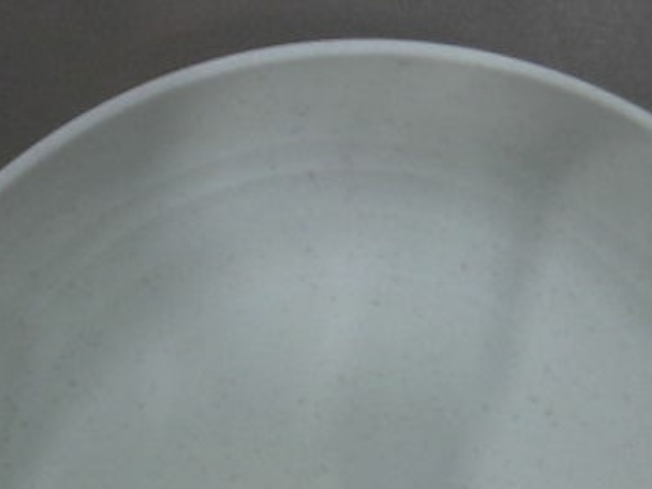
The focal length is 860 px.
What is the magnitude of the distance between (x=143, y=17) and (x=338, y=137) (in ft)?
0.167

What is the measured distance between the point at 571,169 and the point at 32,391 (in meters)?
0.109

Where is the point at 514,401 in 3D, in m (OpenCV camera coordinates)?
(0.037, 0.031, 0.175)

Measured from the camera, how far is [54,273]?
0.153 metres

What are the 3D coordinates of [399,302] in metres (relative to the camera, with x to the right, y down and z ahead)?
(0.014, 0.012, 0.174)

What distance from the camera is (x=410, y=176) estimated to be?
0.169 m

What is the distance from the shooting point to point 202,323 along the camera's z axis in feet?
0.551

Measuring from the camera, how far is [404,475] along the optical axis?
171 millimetres

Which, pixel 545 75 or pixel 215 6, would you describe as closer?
pixel 545 75

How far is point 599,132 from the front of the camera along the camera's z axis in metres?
0.163

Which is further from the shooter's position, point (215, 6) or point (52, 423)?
point (215, 6)

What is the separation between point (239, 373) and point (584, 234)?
7.2 centimetres

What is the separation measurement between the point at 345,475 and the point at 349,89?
0.074 m

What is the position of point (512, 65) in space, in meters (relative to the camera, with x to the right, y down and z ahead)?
(0.032, -0.031, 0.156)

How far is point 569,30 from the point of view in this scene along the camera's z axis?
7.42 inches

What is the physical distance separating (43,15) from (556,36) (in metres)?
0.107

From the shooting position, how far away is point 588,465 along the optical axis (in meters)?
0.175

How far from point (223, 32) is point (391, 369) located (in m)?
0.077

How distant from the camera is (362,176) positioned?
16.8cm

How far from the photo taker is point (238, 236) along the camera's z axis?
0.167 meters
